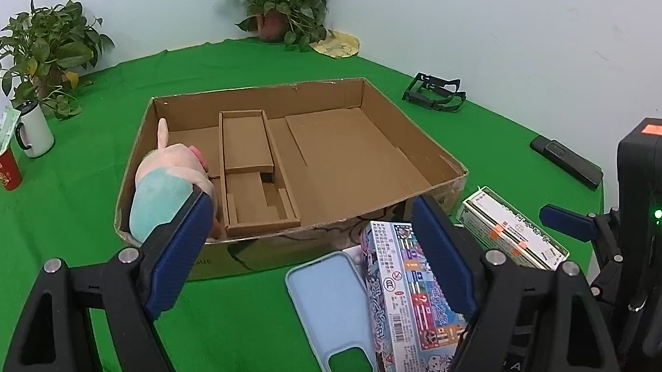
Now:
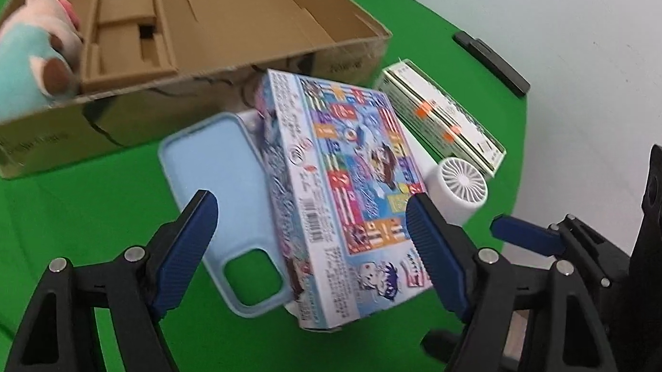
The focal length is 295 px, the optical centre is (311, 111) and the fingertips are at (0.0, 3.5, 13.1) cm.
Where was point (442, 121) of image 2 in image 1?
[511, 239]
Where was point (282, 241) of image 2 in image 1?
[375, 342]
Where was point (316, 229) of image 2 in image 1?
[399, 334]
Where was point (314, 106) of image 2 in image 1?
[404, 247]
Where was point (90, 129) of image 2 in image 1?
[230, 259]
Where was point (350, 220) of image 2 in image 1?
[425, 327]
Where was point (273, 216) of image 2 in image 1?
[371, 325]
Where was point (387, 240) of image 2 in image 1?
[452, 340]
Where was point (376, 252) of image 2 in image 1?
[442, 348]
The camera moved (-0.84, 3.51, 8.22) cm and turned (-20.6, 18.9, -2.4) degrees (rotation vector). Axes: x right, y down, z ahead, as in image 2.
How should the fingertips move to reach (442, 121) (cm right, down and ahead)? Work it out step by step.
In image 1: (511, 239)
Lens distortion: too large to triangulate
Depth by eye ≈ 29.7 cm
Right of the camera ≈ 14.2 cm
Down from the camera ≈ 1.0 cm
Offset = (right, down, depth) - fingertips = (14.2, 1.0, 29.7) - (0.0, 3.5, 13.1) = (14.2, -2.5, 16.6) cm
If I closed now, would that point be between the fingertips? no
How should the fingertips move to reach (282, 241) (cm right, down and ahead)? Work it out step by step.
In image 1: (375, 342)
Lens distortion: too large to triangulate
Depth by eye ≈ 18.0 cm
Right of the camera ≈ -1.9 cm
Down from the camera ≈ 8.5 cm
Offset = (right, down, depth) - fingertips = (-1.9, 8.5, 18.0) - (0.0, 3.5, 13.1) = (-1.9, 5.0, 4.9) cm
If I closed now, would that point be between the fingertips? no
